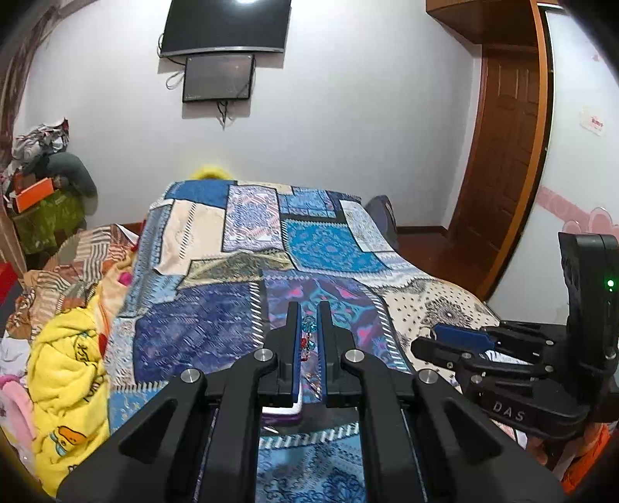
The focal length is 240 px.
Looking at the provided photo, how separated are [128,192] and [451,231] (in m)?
2.701

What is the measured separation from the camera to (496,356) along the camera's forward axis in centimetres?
25.2

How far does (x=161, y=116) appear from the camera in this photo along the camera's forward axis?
3.396 feet

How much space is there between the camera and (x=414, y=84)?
132.5cm

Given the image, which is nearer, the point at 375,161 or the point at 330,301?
the point at 330,301

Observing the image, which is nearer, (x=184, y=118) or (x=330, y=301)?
(x=330, y=301)

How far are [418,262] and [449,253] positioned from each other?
47.1 centimetres

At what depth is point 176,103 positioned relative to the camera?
40.54 inches

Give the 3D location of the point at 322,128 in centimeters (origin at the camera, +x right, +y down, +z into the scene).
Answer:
(7.3, -76.9, 137.3)

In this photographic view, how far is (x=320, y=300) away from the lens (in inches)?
14.85

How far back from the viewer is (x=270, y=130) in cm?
129.6

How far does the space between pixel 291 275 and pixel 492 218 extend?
191.2cm

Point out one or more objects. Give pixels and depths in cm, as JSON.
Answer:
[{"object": "box", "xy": [284, 414], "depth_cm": 19.5}, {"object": "wooden door", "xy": [499, 163], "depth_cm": 138.2}]

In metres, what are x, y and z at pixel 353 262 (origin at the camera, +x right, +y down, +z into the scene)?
(0.111, 0.035, 0.622)

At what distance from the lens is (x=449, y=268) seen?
165.8cm

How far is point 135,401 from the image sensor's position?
0.203 metres

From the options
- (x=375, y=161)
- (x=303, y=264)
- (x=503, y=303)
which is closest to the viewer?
(x=303, y=264)

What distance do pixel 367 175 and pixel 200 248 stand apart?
1.385 m
